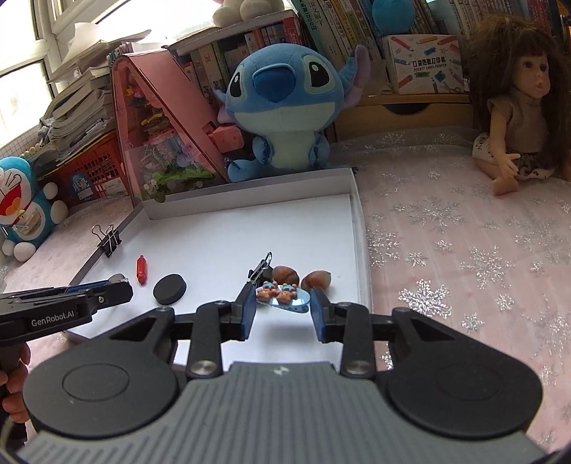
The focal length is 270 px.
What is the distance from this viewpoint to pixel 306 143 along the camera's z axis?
298mm

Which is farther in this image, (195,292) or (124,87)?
(124,87)

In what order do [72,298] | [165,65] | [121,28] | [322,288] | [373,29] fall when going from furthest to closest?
[121,28], [373,29], [165,65], [322,288], [72,298]

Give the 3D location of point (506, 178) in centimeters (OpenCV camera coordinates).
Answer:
(25.3, -5.5, 21.7)

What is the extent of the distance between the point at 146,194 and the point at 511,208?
1.595 feet

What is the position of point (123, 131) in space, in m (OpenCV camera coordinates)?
(-0.221, -0.133, 0.305)

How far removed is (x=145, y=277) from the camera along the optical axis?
0.25 m

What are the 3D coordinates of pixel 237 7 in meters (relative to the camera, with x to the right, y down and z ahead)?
(-0.077, -0.375, 0.332)

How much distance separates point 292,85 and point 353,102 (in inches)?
3.97

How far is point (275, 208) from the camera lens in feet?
0.99

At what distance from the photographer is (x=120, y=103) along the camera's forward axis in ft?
0.91

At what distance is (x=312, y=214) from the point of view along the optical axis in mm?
277

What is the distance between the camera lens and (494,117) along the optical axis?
0.24 meters

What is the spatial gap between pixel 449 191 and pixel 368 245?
131 millimetres

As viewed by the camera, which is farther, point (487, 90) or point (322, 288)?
point (487, 90)

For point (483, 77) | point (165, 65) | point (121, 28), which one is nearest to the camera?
point (483, 77)

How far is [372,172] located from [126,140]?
0.34m

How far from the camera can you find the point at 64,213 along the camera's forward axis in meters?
0.47

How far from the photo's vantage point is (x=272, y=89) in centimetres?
25.8

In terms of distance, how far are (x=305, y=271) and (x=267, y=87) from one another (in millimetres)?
194

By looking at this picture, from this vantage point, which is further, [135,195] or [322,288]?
[135,195]

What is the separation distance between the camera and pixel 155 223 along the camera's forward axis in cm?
35.0

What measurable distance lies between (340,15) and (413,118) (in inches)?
8.12
